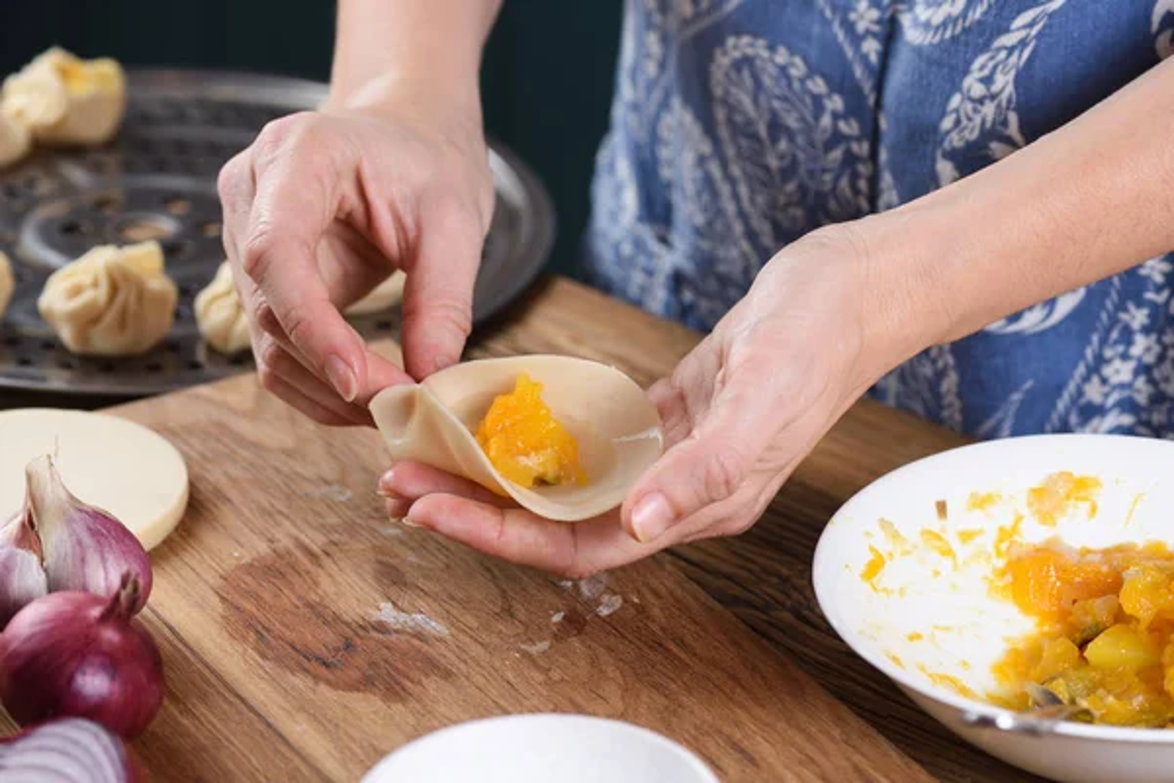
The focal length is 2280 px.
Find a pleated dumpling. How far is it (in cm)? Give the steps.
Location: (527, 431)
Opposite edges: (370, 408), (660, 447)
Apparent span = √((660 − 370)² + (447 − 408)²) = 293 px
Physical span ≈ 9.3 cm
Distance from the camera = focal length × physical span / apparent span = 2280 × 9.3 / 293 = 72.4 cm
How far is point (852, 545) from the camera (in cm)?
66.9
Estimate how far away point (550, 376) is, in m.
0.746
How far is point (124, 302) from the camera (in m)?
0.860
